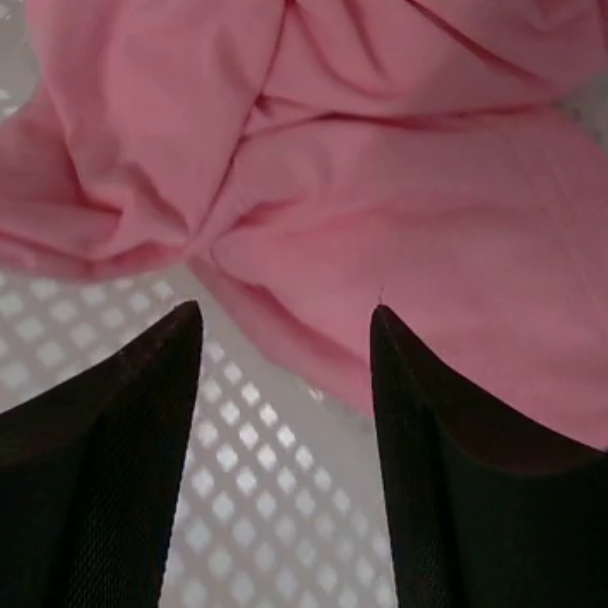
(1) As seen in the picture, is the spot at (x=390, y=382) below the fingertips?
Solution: yes
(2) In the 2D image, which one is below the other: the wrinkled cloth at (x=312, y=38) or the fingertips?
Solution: the fingertips
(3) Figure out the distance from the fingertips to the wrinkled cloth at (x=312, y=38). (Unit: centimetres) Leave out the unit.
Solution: 9.8
